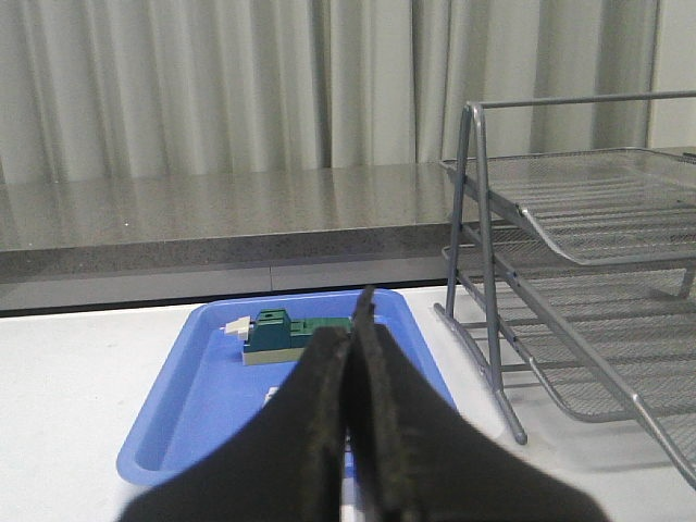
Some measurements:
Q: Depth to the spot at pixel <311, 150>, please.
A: ~113.8 centimetres.
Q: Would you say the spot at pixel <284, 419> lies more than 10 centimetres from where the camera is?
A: No.
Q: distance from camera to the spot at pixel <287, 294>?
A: ~72.7 centimetres.
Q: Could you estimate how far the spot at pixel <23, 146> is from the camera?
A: ~111.2 centimetres.
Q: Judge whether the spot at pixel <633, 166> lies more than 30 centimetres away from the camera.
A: Yes.
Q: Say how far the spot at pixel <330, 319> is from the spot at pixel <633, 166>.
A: ~41.0 centimetres.
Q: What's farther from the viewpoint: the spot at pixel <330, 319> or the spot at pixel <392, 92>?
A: The spot at pixel <392, 92>.
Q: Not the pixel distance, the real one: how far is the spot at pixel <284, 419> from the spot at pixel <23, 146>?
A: ~124.7 centimetres.
